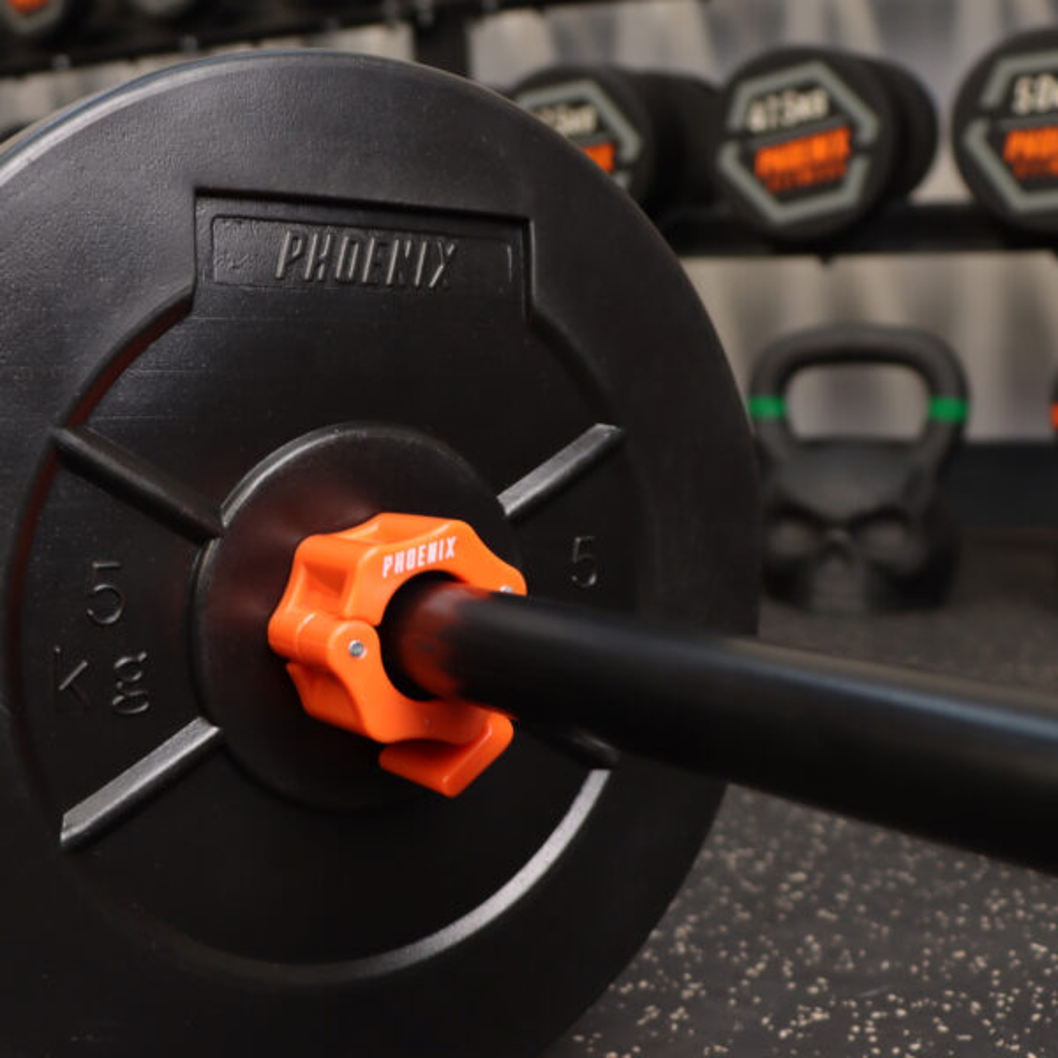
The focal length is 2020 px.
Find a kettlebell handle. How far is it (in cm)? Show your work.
Position in the image: (861, 351)
Opposite edges: (752, 378), (965, 383)
Size in the image = √((965 - 752)² + (383 - 378)²) = 213 px
True size ≈ 18.5 cm
Distance from the camera = focal length · true size / size in the image = 2020 · 18.5 / 213 = 175.4 cm
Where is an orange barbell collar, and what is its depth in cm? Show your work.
Position in the image: (353, 648)
Opposite edges: (346, 531), (438, 792)
Size in the image = √((438 - 346)² + (792 - 531)²) = 277 px
True size ≈ 12.8 cm
Distance from the camera = focal length · true size / size in the image = 2020 · 12.8 / 277 = 93.3 cm
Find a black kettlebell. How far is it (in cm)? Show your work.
Position in the image: (856, 480)
Opposite edges: (856, 325), (856, 610)
Size in the image = 610 - 325 = 285 px
True size ≈ 24.3 cm
Distance from the camera = focal length · true size / size in the image = 2020 · 24.3 / 285 = 172.2 cm
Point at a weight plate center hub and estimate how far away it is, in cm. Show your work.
Position in the image: (263, 573)
Opposite edges: (253, 771), (369, 429)
Size in the image = √((369 - 253)² + (771 - 429)²) = 361 px
True size ≈ 17.0 cm
Distance from the camera = focal length · true size / size in the image = 2020 · 17.0 / 361 = 95.1 cm
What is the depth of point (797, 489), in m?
1.723
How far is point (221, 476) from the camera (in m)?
0.940
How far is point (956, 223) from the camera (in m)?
1.805
